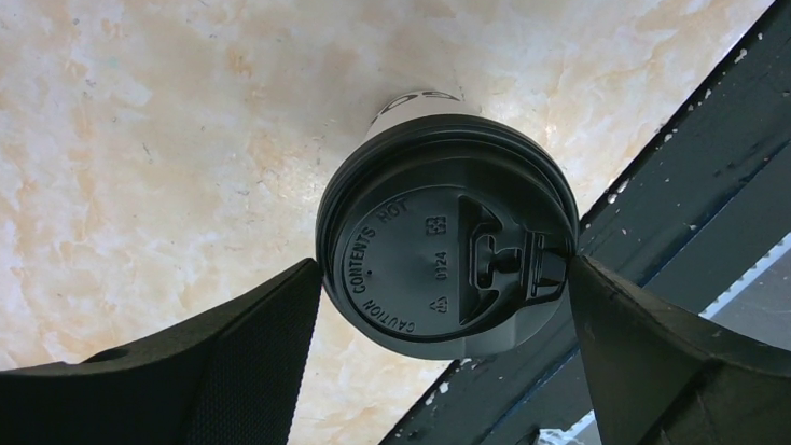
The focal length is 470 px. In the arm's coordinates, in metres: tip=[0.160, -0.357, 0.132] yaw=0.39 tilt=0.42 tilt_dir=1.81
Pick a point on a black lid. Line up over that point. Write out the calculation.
Black lid: pixel (447, 228)
Going straight down, the gripper lands at: (443, 265)
Gap right in the image ≈ 0.001 m
Gap up in the image ≈ 0.013 m
Image right, in the arm's axes = (cos(yaw), sin(yaw)) = (cos(0.39), sin(0.39)) = (0.925, 0.380)
Image up, in the arm's axes = (-sin(yaw), cos(yaw)) = (-0.380, 0.925)
Move = gap right × image right + gap up × image up = 0.001 × (0.925, 0.380) + 0.013 × (-0.380, 0.925) = (-0.004, 0.012) m
New position = tip + move = (0.160, -0.357) + (-0.004, 0.012) = (0.156, -0.345) m
Length of the move = √((-0.004)² + 0.012²) = 0.013 m
Lined up before the move (within 0.02 m)? 0.013 < 0.02, so yes
